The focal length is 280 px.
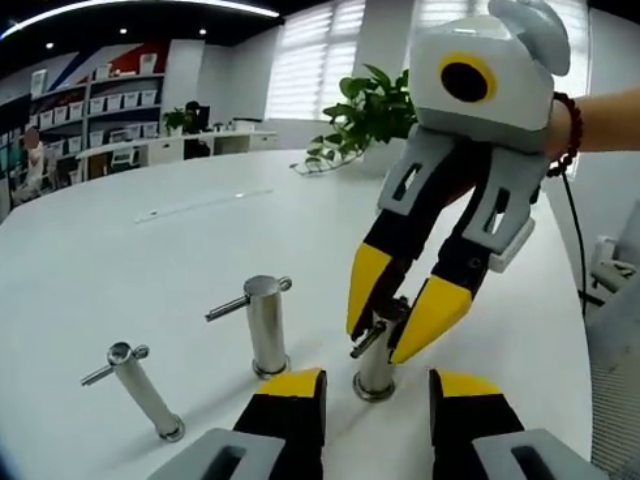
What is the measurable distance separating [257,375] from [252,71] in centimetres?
523.7

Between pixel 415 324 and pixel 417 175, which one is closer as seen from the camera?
pixel 415 324

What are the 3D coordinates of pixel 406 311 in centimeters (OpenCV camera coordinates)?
(4.1, 3.4, 12.4)

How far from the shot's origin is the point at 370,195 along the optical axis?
1.956 ft

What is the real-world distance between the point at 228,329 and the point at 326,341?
0.075m

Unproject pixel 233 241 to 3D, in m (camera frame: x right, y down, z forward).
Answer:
(-0.109, 0.002, 0.334)

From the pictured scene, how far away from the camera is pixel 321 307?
22.8 centimetres

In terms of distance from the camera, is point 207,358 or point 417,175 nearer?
point 417,175

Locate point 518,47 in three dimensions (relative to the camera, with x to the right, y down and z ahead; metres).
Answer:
(0.075, -0.082, 0.069)

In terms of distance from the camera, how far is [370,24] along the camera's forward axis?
2387mm

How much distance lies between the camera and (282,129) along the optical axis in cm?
381.7

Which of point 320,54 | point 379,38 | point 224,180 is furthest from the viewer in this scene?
point 320,54

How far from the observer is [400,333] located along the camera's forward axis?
119 mm

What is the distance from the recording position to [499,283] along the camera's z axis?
0.272 m

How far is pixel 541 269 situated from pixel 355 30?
11.376 ft

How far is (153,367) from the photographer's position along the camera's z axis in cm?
14.9

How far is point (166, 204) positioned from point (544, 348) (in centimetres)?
59.1

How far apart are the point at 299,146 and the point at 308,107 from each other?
1.822ft

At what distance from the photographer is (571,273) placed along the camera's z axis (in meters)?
0.301

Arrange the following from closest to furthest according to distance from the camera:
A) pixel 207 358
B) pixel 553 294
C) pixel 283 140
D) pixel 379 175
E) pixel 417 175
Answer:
pixel 417 175 → pixel 207 358 → pixel 553 294 → pixel 379 175 → pixel 283 140

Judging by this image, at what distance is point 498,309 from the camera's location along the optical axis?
0.739ft

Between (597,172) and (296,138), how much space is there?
11.540 feet
